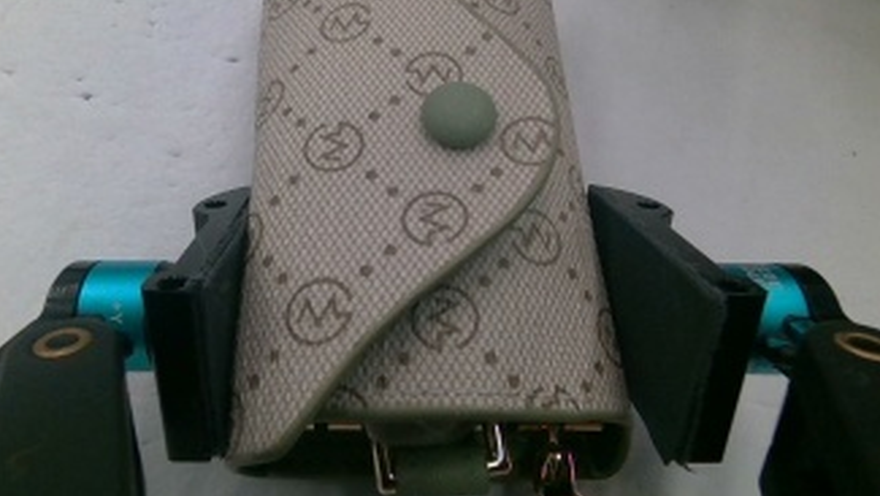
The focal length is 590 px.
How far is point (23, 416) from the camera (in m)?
0.054
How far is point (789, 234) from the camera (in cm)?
11.7
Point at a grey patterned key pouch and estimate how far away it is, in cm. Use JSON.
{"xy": [426, 340], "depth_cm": 7.8}
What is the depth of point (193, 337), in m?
0.070
